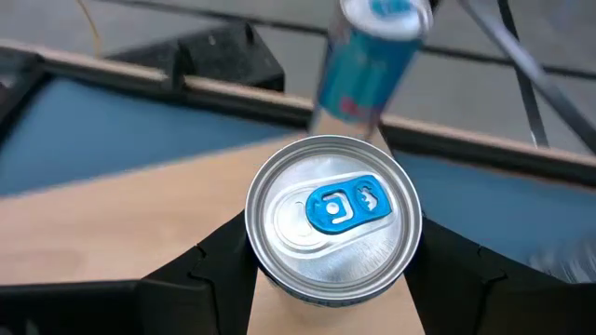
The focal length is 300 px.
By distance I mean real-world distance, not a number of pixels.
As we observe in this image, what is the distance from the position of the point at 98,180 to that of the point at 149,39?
154.5 centimetres

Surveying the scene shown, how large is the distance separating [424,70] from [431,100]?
0.212 m

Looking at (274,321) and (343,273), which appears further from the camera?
(274,321)

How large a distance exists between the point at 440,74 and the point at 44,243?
1.779 m

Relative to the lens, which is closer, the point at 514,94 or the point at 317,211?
the point at 317,211

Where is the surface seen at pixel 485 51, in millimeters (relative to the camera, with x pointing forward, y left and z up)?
(1746, -1079, 697)

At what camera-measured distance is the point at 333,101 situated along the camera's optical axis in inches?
7.63

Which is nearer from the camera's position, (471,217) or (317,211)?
(317,211)

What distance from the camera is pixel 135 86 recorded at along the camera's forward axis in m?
0.318

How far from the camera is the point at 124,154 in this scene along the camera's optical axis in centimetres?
28.5

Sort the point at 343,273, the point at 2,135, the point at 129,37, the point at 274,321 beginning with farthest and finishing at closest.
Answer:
the point at 129,37 > the point at 2,135 > the point at 274,321 > the point at 343,273

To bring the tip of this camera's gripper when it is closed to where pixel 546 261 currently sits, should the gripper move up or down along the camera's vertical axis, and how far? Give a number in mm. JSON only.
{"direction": "down", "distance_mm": 60}

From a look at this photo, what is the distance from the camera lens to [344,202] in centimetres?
8.6

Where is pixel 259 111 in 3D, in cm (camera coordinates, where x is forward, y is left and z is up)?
(32.2, 4.4, 6.3)

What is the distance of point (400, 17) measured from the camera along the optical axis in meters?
0.149

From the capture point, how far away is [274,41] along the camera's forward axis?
1.579 m

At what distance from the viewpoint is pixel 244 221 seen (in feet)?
0.298

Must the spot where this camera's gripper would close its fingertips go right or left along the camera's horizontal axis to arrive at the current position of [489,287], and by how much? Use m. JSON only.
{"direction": "right", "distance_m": 0.027}

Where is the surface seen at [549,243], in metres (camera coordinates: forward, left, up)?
(0.288, -0.240, -0.070)

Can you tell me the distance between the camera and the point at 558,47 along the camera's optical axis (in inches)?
71.59

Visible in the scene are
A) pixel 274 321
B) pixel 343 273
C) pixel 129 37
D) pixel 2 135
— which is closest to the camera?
pixel 343 273

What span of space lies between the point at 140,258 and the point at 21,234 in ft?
0.272

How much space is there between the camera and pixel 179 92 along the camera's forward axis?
1.038ft

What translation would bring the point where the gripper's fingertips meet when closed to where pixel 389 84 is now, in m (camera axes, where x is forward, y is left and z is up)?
(0.067, -0.042, 0.070)

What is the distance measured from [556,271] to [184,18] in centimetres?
181.4

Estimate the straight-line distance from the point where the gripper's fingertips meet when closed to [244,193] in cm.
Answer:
13.9

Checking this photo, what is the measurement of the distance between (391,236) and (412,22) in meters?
0.118
